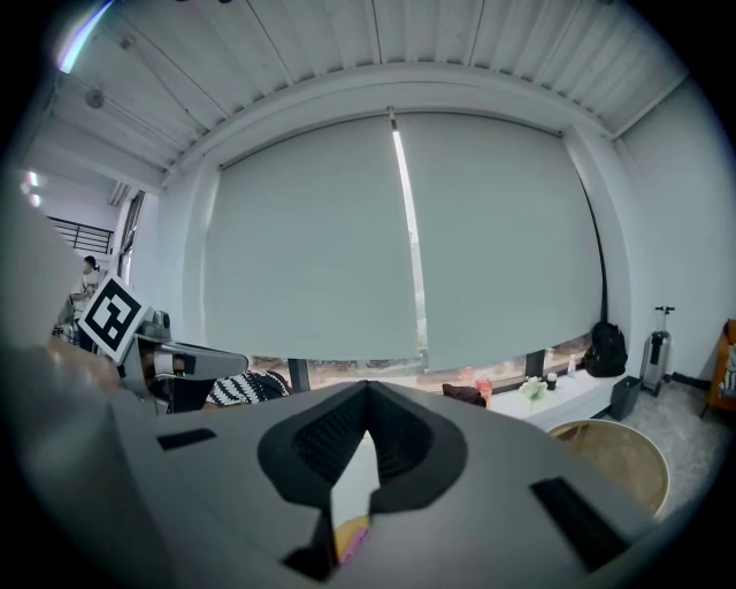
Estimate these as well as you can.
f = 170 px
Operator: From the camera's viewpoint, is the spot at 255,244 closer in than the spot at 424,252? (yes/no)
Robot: No.
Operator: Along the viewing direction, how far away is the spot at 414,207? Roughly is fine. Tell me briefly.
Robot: About 936 mm from the camera.
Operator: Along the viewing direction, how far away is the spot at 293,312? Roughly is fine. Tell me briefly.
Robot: Estimated at 1029 mm.
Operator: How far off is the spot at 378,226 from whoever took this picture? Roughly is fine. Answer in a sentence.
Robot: It's 972 mm away.
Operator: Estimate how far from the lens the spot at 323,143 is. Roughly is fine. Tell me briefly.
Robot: Roughly 1046 mm from the viewpoint.
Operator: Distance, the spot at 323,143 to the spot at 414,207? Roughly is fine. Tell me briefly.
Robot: Somewhere around 911 mm.
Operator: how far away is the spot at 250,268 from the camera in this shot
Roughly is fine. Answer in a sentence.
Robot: The depth is 1088 mm.
